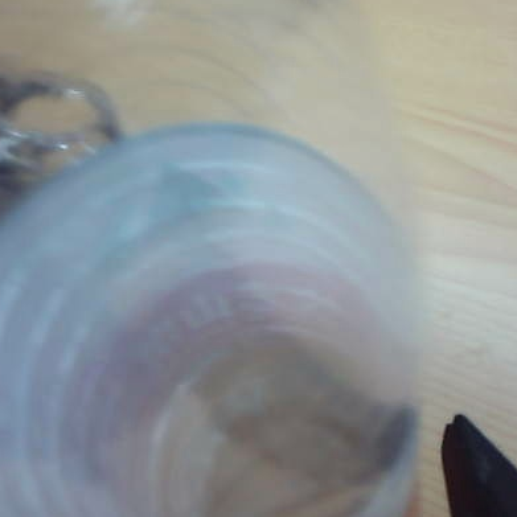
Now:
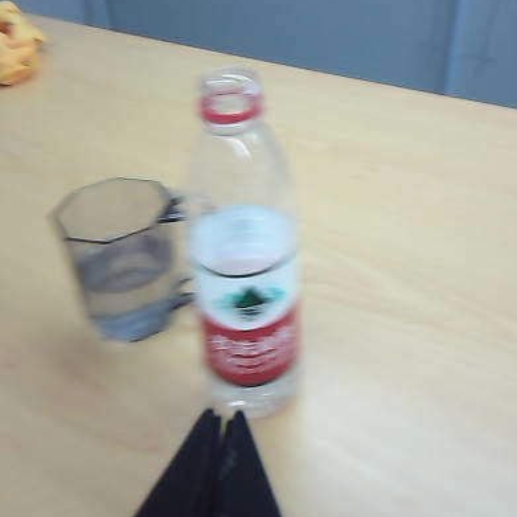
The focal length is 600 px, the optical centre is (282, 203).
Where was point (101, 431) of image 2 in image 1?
out of view
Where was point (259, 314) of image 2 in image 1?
out of view
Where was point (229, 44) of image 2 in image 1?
out of view
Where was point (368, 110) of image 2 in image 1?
out of view
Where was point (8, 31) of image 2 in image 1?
out of view
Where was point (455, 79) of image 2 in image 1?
out of view
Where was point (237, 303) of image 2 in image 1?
out of view
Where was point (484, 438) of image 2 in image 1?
out of view
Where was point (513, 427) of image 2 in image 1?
out of view
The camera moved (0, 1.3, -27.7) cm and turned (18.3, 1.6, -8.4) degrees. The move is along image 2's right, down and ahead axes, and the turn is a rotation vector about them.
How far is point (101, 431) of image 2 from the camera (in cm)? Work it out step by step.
Match in image 1: out of view, so can't triangulate
Depth by eye ≈ 38.9 cm
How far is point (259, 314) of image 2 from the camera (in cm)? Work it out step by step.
Match in image 1: out of view, so can't triangulate
Depth by eye ≈ 33.5 cm
